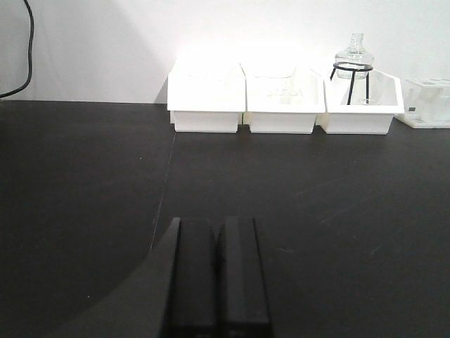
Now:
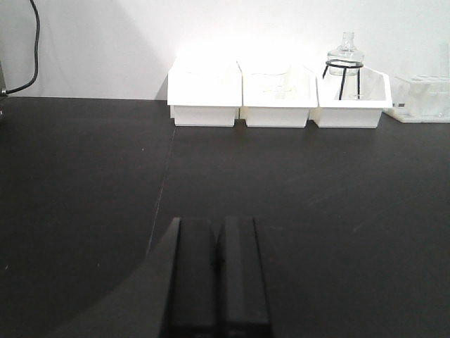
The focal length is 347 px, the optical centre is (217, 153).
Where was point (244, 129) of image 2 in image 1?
[248, 136]
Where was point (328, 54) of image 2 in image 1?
[336, 56]
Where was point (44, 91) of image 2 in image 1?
[38, 94]
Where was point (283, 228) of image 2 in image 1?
[293, 249]
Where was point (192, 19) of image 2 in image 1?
[193, 19]
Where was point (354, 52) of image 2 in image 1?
[363, 54]
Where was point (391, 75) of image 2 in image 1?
[402, 79]
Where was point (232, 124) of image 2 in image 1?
[235, 130]
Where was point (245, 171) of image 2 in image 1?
[250, 182]
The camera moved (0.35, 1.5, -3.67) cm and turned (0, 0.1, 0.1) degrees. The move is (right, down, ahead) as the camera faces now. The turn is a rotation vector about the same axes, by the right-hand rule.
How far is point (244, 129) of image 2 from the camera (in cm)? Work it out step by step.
In image 1: (248, 136)
Lens distortion: small
With the camera's turn undone = (248, 136) rotated by (0, -0.1, -0.1) degrees = (247, 136)
Parallax in y = 136 − 129 = 7 px, too small to triangulate
Depth ≈ 73.2 cm
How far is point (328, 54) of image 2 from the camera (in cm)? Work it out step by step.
In image 1: (336, 56)
Lens distortion: small
With the camera's turn undone = (336, 56) rotated by (0, -0.1, -0.1) degrees = (335, 56)
Parallax in x = 335 − 328 = 7 px, too small to triangulate
Depth ≈ 77.4 cm
